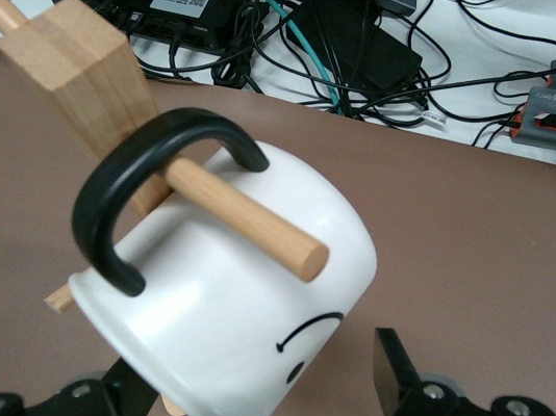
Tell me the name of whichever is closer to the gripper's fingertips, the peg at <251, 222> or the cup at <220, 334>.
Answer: the cup
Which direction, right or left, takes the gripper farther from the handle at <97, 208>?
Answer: right
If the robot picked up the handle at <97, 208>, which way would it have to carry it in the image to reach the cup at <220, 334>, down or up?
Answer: down
